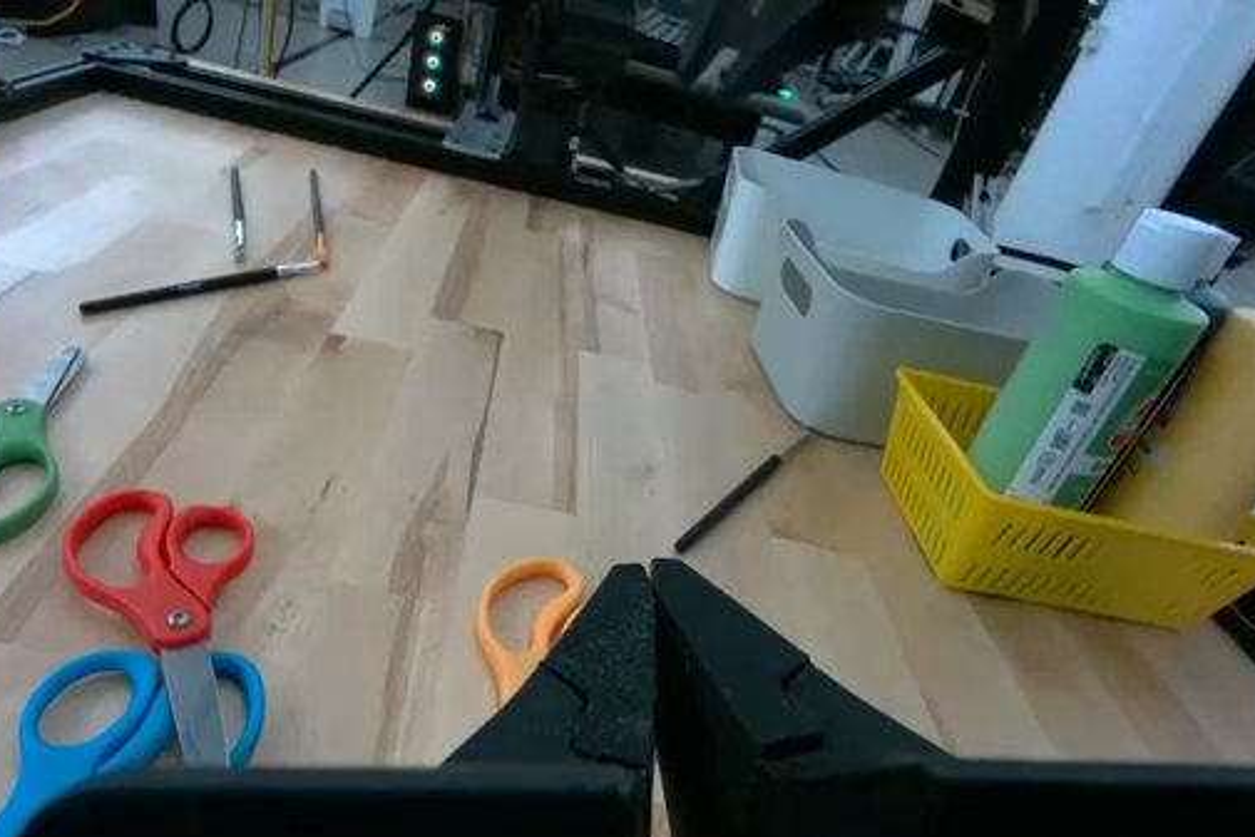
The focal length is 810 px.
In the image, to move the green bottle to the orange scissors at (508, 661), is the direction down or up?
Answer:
down
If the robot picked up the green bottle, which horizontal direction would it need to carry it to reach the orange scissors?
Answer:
left
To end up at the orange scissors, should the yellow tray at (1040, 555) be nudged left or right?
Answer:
left
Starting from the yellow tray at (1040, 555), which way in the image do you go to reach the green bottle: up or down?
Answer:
up
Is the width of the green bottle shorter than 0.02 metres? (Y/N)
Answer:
N
